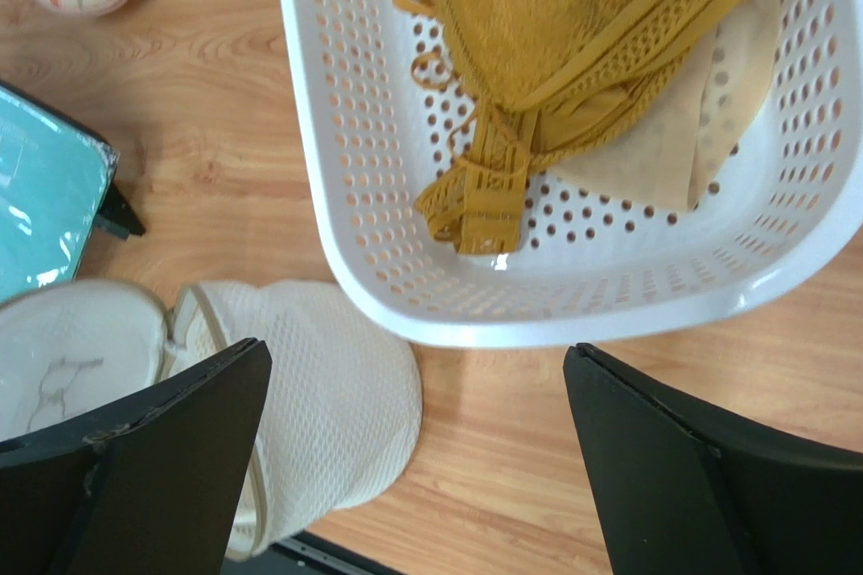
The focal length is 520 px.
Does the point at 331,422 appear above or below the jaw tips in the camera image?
Below
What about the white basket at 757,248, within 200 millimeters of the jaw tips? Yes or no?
Yes
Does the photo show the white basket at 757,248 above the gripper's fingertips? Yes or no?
Yes
